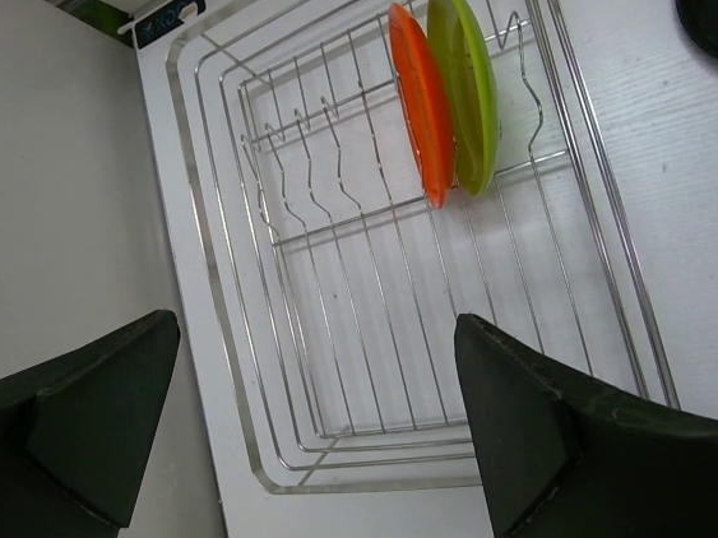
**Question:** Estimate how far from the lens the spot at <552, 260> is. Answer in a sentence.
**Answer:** Along the camera's viewing axis, the spot at <552, 260> is 0.416 m out.

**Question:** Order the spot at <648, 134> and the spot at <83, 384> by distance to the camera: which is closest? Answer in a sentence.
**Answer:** Of the spot at <648, 134> and the spot at <83, 384>, the shallower in depth is the spot at <83, 384>.

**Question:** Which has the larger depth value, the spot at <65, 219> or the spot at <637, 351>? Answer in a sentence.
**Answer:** Between the spot at <65, 219> and the spot at <637, 351>, the greater distance from the camera belongs to the spot at <65, 219>.

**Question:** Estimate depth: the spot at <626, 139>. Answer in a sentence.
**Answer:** In camera coordinates, the spot at <626, 139> has a depth of 0.392 m.

